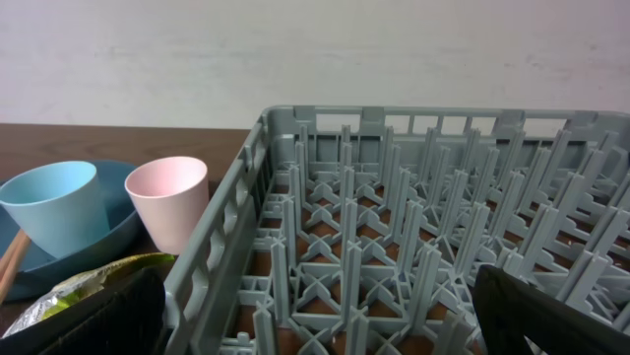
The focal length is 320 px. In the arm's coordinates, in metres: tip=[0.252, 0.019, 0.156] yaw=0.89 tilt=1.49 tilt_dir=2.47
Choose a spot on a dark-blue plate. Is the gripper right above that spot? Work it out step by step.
Dark-blue plate: at (44, 270)
Going straight down, the gripper lands: below the image
Offset right in the image: about -0.224 m
Offset up in the image: about 0.120 m
Image right, in the arm's axes = (cos(yaw), sin(yaw)) = (cos(0.89), sin(0.89)) = (0.629, 0.777)
Image up, in the arm's axes = (-sin(yaw), cos(yaw)) = (-0.777, 0.629)
Move = offset right * image right + offset up * image up = -0.224 * (0.629, 0.777) + 0.120 * (-0.777, 0.629) = (-0.234, -0.099) m
New position = tip + move = (0.252, 0.019) + (-0.234, -0.099) = (0.018, -0.080) m
Distance to move = sqrt((-0.234)^2 + (-0.099)^2) = 0.254 m
Lined up (within 0.02 m)? 0.254 >= 0.02, so no
